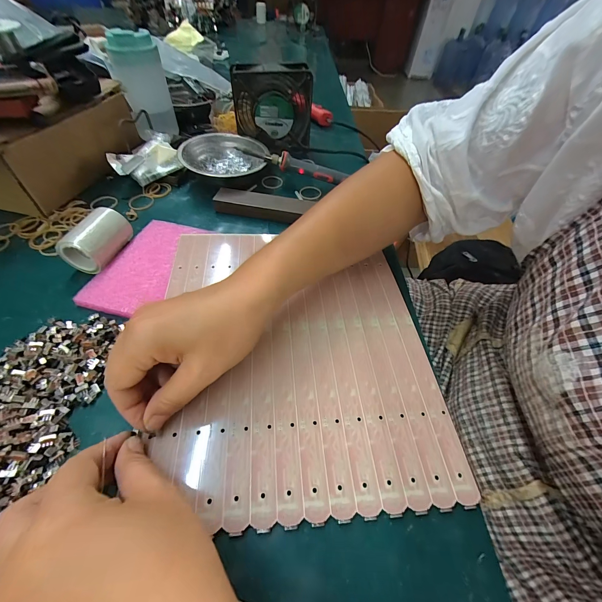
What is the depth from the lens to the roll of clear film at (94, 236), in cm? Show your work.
Edge pixels: (70, 265), (121, 214)
Physical size across the line of sight: about 8.0 cm
Size in the image = sqrt((121 - 70)^2 + (265 - 214)^2) = 72 px
Focal length: about 290 px
Depth = focal length * physical size / size in the image = 290 * 8.0 / 72 = 32.2 cm
